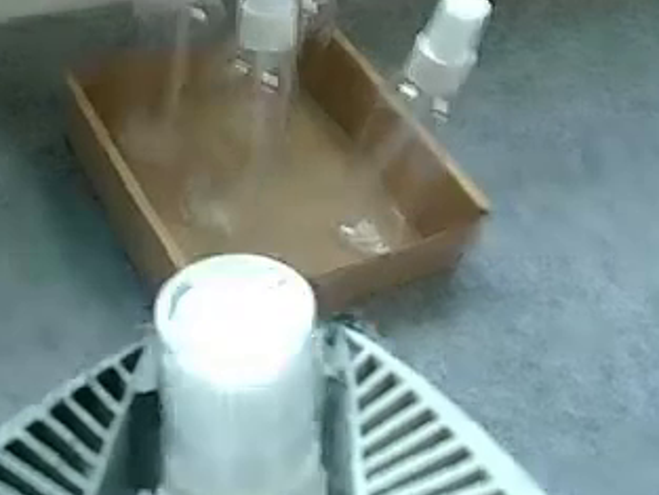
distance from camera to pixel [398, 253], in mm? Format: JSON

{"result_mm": 459}

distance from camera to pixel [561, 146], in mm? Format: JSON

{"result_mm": 563}

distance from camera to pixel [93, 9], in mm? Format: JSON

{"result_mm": 545}

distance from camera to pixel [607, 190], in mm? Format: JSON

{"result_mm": 550}

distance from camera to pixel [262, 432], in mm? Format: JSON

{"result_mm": 121}

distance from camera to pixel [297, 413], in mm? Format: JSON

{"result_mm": 122}

